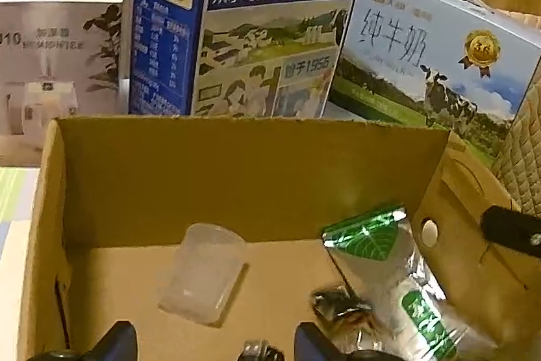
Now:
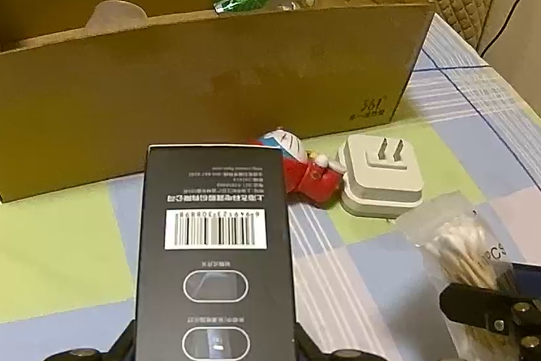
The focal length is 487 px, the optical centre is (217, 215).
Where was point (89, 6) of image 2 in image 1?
[179, 225]
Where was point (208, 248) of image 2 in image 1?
out of view
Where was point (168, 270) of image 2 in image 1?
out of view
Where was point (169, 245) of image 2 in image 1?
out of view
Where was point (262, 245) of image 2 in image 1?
out of view
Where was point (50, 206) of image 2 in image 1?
out of view
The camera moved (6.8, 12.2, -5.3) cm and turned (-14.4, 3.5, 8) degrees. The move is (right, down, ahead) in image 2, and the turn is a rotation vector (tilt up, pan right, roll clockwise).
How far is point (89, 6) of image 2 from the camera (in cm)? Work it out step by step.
Same point in image 1: (179, 225)
Lens distortion: too large to triangulate
Estimated depth ≈ 44.2 cm
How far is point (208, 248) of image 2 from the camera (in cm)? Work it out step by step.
Same point in image 1: out of view, so can't triangulate
Estimated depth ≈ 12.9 cm
